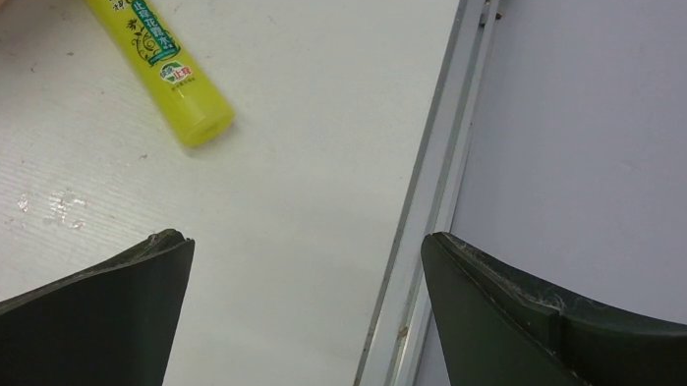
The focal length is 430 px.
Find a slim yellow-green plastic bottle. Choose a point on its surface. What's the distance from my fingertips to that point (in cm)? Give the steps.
Where the fingertips would meet: pixel (305, 242), depth ≈ 14.9 cm
Slim yellow-green plastic bottle: pixel (194, 106), depth ≈ 32.2 cm
Forward = object depth − fingertip depth = 32.2 − 14.9 = 17.3 cm
Right of the fingertips ≈ -8.8 cm
Down from the fingertips ≈ -8.1 cm
Straight-line distance = √(forward² + right² + down²) = √(17.3² + (-8.8)² + (-8.1)²) = 21.0 cm
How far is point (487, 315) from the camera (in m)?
0.10
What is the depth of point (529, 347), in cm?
7.8
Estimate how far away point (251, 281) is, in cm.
33.2
